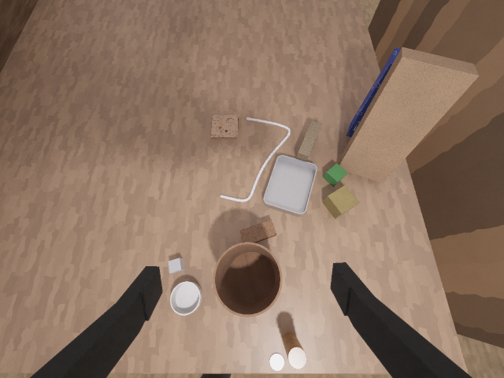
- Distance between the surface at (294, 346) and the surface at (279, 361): 9.5 centimeters
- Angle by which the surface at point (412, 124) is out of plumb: 17°
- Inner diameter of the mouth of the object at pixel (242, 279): 9.4 centimeters
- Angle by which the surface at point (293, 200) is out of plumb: 90°
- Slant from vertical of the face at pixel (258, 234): 89°
